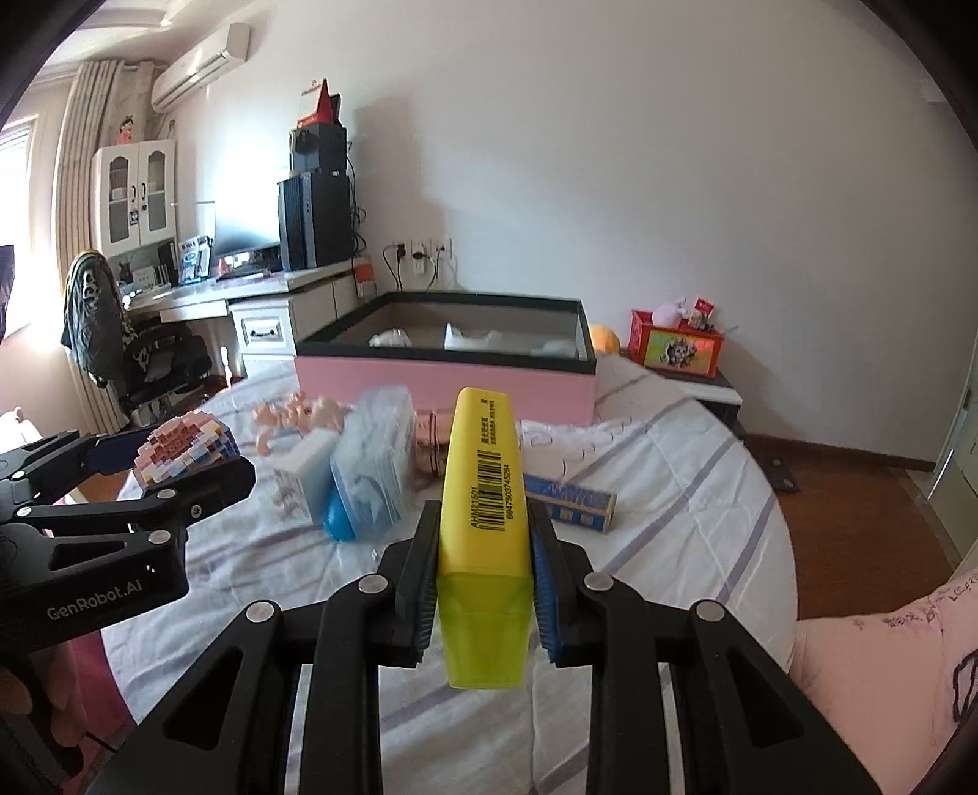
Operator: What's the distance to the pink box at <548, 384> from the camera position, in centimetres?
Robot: 30.1 cm
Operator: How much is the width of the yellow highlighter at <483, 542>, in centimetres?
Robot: 2.4 cm
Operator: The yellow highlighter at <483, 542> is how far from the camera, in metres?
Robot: 0.094 m
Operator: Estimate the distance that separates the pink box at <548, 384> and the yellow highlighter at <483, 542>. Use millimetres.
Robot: 222 mm
